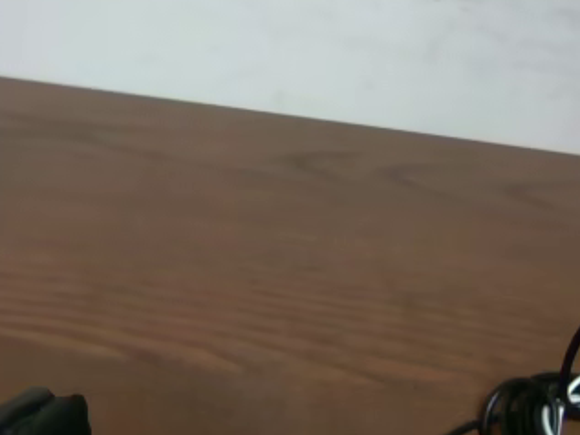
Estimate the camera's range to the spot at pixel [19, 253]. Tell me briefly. Around 15.5 inches.
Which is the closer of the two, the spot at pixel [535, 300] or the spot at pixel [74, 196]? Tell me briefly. Closer: the spot at pixel [535, 300]
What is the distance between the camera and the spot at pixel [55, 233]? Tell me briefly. I'd say 16.3 inches.
